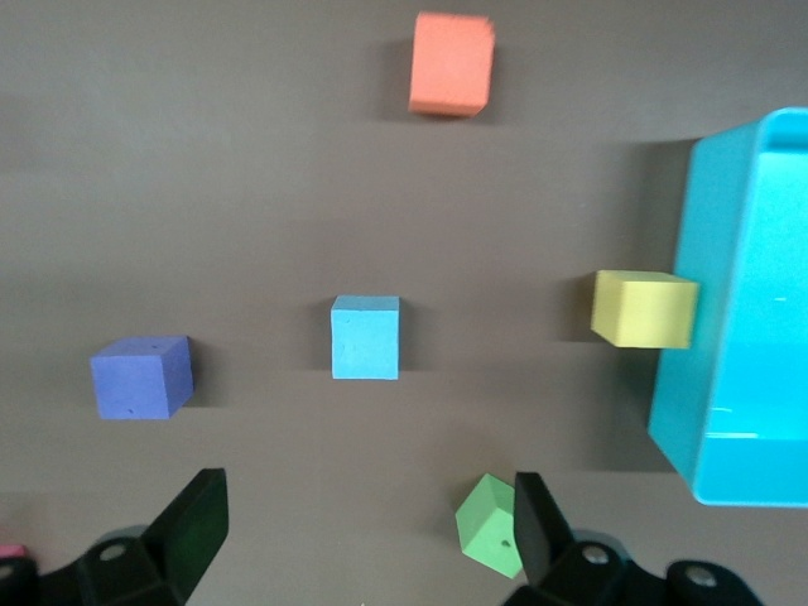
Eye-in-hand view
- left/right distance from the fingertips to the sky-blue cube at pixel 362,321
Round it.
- Left: 1 inch.
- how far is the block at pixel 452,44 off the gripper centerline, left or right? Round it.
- Right: 2 inches.
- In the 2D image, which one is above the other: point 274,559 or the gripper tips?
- In the 2D image, the gripper tips are above point 274,559.
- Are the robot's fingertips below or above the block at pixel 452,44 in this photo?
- In the photo, the robot's fingertips are below the block at pixel 452,44.
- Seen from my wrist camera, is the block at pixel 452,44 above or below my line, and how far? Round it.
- Up: 9 inches.
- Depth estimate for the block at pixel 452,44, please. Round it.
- 15 inches.
